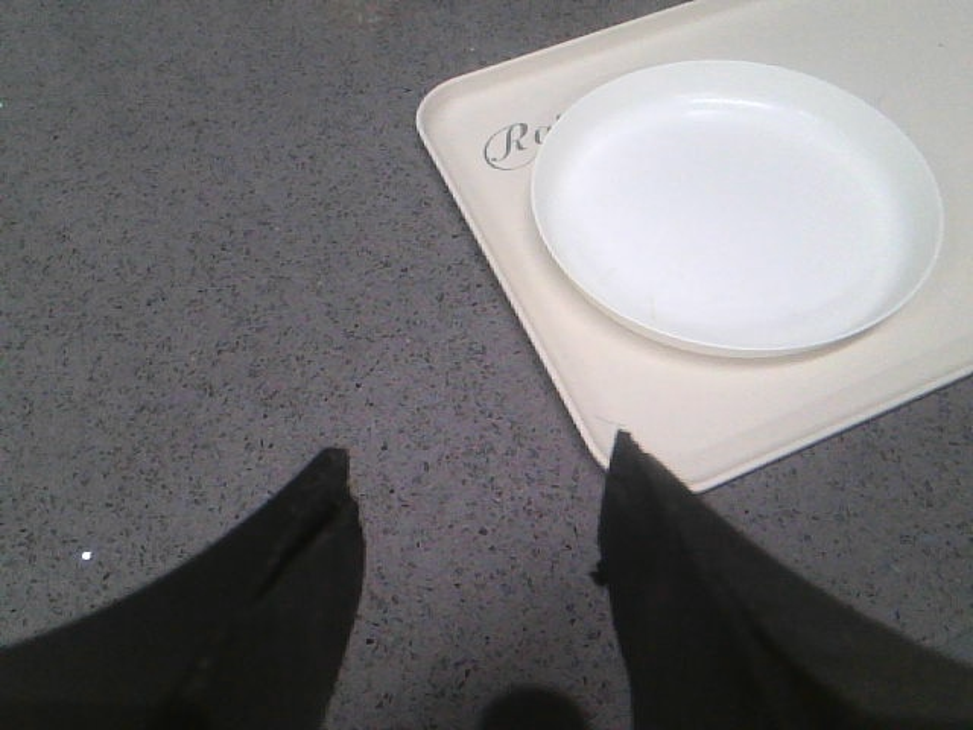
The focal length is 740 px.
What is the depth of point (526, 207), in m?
0.376
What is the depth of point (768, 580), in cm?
8.0
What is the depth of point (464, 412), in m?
0.314
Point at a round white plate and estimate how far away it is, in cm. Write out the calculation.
Pixel: (735, 206)
Edges: (534, 208), (941, 208)
Span in pixels = 941 - 534 = 407 px
Actual span ≈ 18.2 cm
Depth = focal length × actual span / span in pixels = 740 × 18.2 / 407 = 33.1 cm
